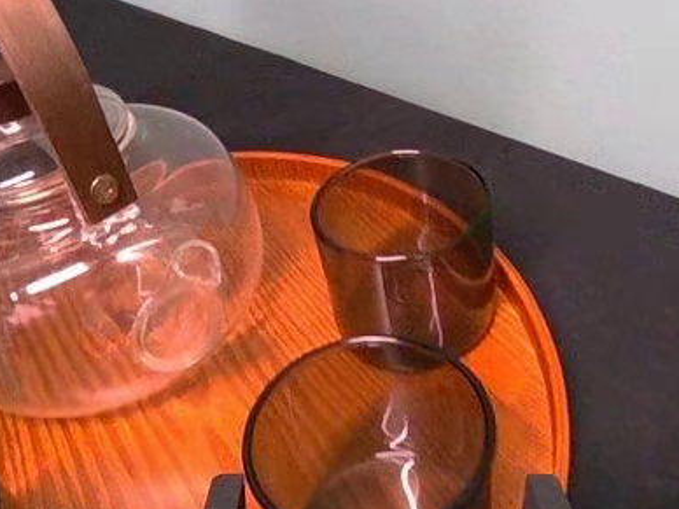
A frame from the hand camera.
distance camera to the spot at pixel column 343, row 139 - 0.423 metres
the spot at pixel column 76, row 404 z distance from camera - 0.256 metres
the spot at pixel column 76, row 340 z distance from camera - 0.242 metres
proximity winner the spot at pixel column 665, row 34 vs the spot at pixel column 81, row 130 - The spot at pixel column 81, row 130
